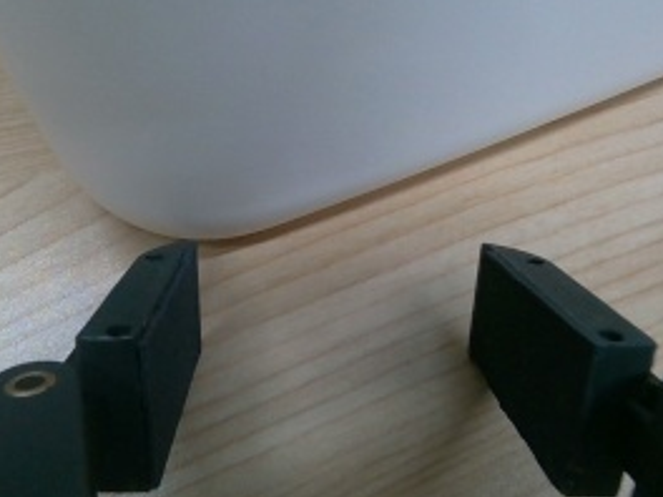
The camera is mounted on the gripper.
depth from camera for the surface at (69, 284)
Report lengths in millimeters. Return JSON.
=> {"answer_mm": 111}
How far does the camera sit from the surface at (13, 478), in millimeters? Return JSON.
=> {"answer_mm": 48}
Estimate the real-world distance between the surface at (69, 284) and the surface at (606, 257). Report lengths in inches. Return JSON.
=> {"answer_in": 4.6}
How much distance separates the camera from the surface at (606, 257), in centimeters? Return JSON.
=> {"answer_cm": 12.6}
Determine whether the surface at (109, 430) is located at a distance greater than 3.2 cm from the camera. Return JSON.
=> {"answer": true}
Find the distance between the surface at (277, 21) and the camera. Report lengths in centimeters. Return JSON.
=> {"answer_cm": 7.2}
